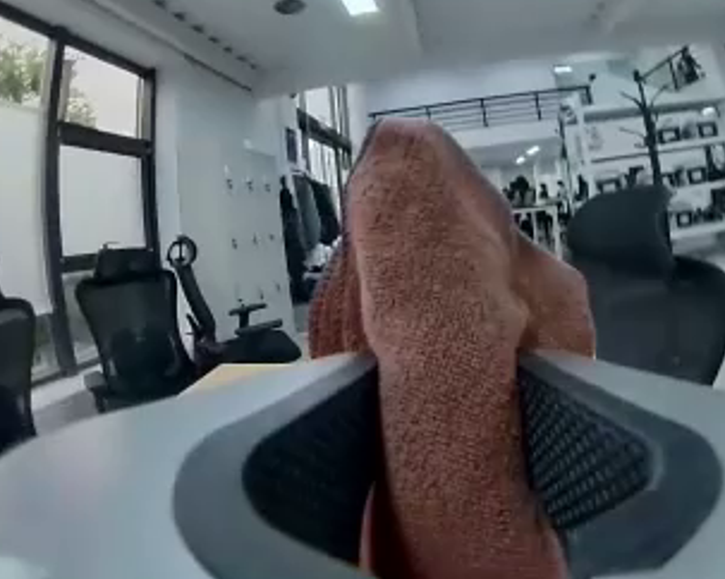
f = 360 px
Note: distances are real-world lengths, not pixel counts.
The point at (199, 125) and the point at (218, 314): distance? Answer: About 151.3 centimeters.
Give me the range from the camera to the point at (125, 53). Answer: The point at (125, 53) sits about 210.8 centimeters away.
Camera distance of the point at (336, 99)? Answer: Somewhere near 464.7 centimeters.
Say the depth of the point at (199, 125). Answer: It's about 273.5 centimeters away.
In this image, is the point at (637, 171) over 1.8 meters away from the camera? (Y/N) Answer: Y
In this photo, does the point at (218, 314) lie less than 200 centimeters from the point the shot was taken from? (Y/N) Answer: N
